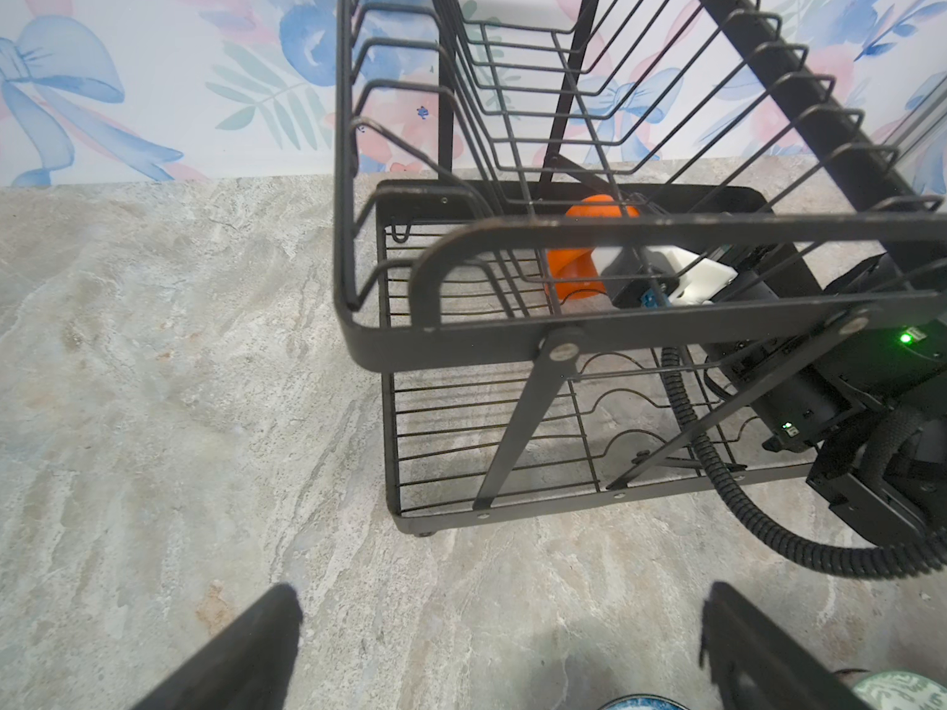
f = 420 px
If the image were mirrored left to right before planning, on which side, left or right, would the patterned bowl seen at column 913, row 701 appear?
Left
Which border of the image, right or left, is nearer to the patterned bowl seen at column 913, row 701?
Right
